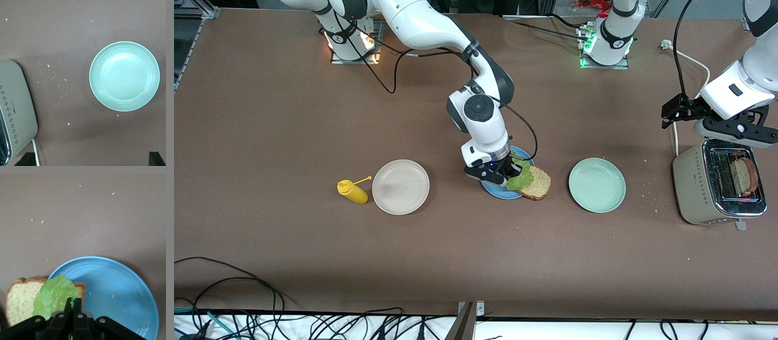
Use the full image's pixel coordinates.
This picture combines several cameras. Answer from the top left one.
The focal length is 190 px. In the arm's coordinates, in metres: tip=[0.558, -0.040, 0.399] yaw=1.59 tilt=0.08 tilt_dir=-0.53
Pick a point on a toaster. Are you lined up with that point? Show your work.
Toaster: at (0, 110)
Going straight down, the gripper lands at: (107, 83)
Offset right in the picture ~ -0.223 m
Offset up in the picture ~ -0.027 m
Picture right, in the arm's axes = (cos(yaw), sin(yaw)) = (cos(1.59), sin(1.59)) = (-0.019, 1.000)
Picture up, in the arm's axes = (-sin(yaw), cos(yaw)) = (-1.000, -0.019)
Move = offset right * picture right + offset up * picture up = -0.223 * (-0.019, 1.000) + (-0.027) * (-1.000, -0.019) = (0.031, -0.222) m
New position = tip + move = (0.558, -0.040) + (0.031, -0.222) = (0.589, -0.262) m
Distance to move = sqrt(0.031**2 + (-0.222)**2) = 0.224 m
Lined up (within 0.02 m)? 0.224 >= 0.02, so no
